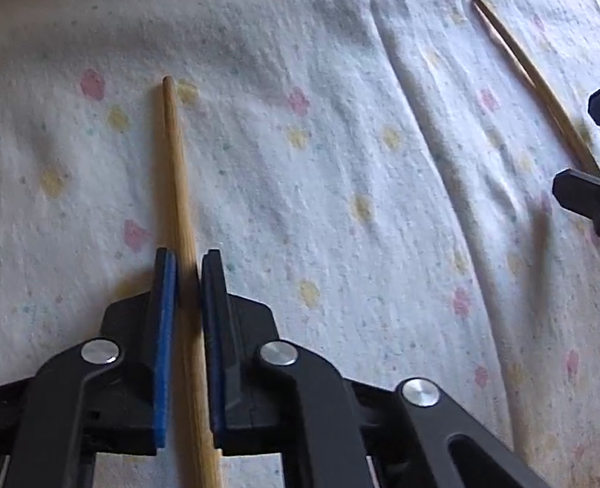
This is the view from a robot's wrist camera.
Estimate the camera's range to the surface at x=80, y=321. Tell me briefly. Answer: The camera is separated from the surface at x=80, y=321 by 4.7 inches.
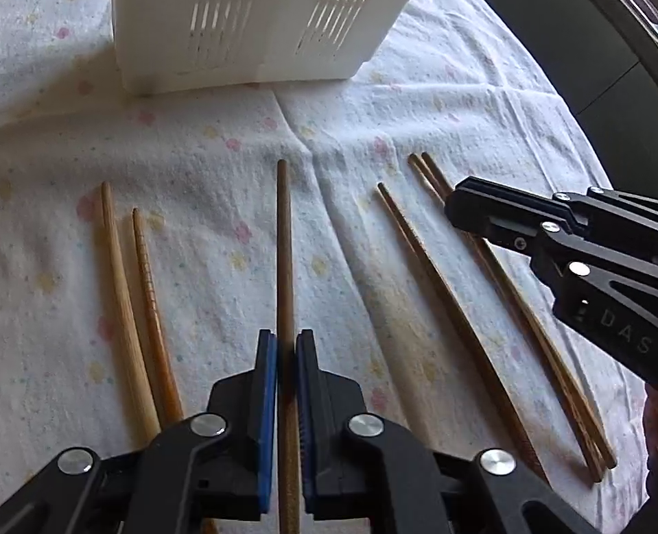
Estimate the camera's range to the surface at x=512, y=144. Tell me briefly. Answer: The camera is separated from the surface at x=512, y=144 by 10.5 inches.
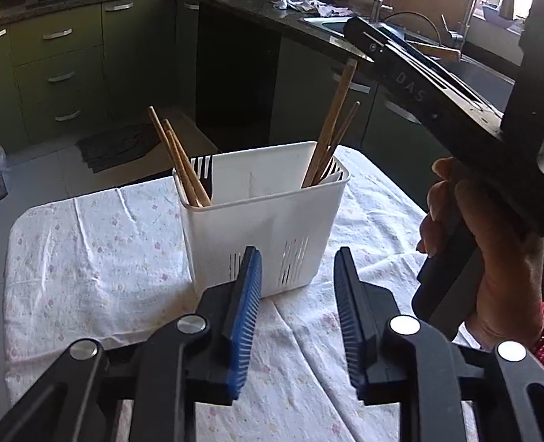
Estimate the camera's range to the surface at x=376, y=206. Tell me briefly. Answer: The camera is separated from the surface at x=376, y=206 by 20.5 inches.
